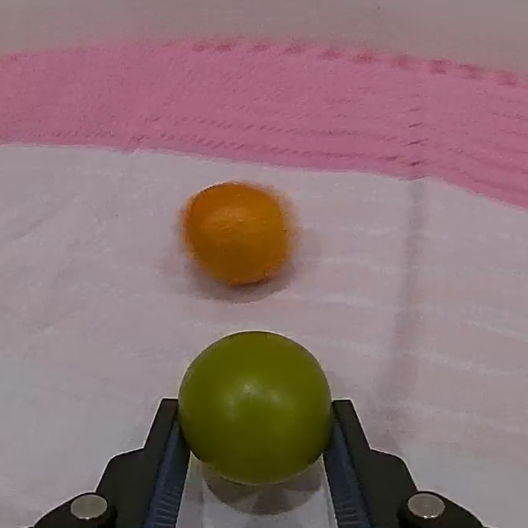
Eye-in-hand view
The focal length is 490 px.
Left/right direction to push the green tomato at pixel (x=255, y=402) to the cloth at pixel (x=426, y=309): right.
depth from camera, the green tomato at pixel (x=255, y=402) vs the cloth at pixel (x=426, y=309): closer
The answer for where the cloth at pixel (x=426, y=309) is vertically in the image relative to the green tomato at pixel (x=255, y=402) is up.
